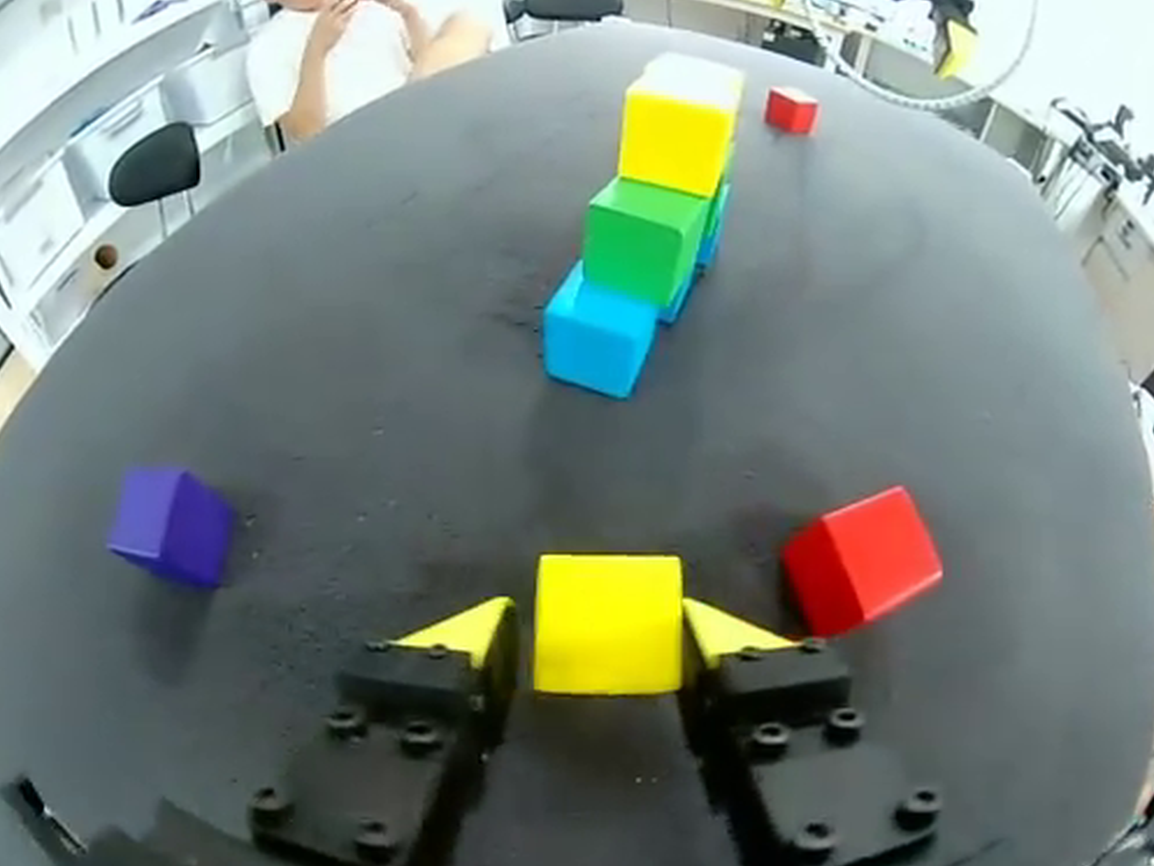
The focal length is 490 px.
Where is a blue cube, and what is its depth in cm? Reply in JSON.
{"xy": [600, 330], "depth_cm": 14.5}
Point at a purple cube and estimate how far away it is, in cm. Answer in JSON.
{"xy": [186, 528], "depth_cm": 10.6}
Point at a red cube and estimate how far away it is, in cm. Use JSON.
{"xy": [862, 560], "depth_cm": 10.7}
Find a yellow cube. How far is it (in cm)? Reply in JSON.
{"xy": [609, 614], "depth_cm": 9.8}
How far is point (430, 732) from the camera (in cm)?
6.2
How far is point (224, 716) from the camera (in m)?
0.096
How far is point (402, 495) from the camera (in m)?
0.144
